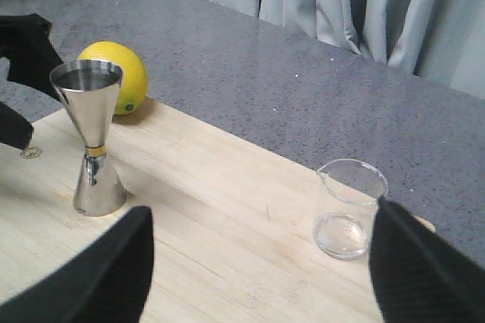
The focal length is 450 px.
Want the lemon at [112, 51] closer to the image centre? Push it from which side, left or right?
(A) right
(B) left
B
Gripper's trailing side when heading for the lemon at [112, 51], camera view: right or left?
(A) left
(B) right
B
